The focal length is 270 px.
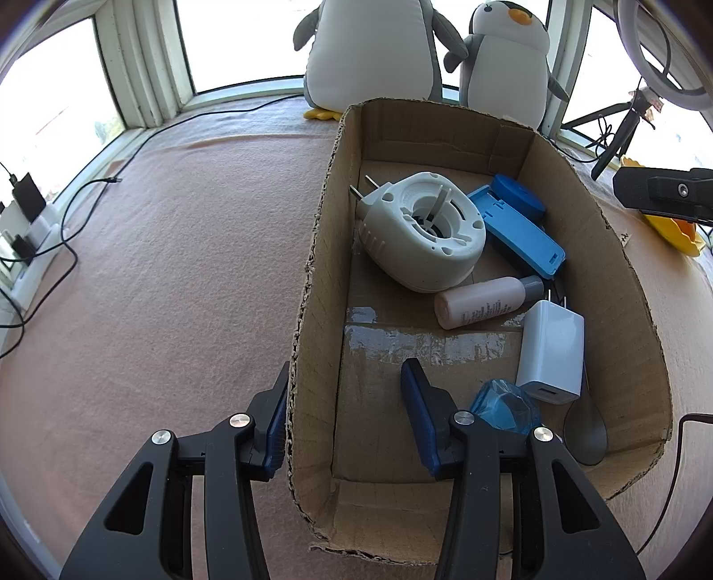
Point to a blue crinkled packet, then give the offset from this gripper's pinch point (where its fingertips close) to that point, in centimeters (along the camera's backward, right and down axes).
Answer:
[506, 406], offset (3.0, 6.9, 1.4)

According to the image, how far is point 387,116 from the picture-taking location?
0.192m

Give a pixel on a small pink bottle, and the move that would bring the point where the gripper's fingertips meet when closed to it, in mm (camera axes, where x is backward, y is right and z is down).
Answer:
(486, 301), offset (1, 70, -32)

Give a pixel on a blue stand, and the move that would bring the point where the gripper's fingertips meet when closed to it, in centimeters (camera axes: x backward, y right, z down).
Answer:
(517, 232), offset (-2.1, 10.8, -7.6)

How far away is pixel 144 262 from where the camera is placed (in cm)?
17.5

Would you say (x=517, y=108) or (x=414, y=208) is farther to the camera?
(x=517, y=108)

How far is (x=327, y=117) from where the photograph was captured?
29.1cm

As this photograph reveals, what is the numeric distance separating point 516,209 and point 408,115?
0.116m

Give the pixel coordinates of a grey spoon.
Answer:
(586,431)

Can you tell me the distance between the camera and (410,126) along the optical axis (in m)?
0.197

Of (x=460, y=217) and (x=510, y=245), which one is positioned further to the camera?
(x=510, y=245)

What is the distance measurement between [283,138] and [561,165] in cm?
27.8

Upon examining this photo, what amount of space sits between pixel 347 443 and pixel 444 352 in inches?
2.59

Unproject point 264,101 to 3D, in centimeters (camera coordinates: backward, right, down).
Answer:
(-35.4, -14.6, -32.3)

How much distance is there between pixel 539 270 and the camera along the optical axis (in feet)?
0.453

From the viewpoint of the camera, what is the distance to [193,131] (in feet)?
1.026

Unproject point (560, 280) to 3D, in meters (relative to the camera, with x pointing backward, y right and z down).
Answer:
(-0.157, 0.151, -0.012)

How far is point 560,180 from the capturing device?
0.153m

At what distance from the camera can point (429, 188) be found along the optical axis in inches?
5.03

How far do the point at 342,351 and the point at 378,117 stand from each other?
7.37 inches

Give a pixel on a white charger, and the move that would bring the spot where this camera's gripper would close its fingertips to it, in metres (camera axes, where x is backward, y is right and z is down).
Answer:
[553,353], offset (0.025, 0.098, -0.007)

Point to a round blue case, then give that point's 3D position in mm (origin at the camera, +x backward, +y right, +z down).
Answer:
(519,201), at (-164, 122, -69)

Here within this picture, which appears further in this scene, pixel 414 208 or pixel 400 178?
pixel 400 178
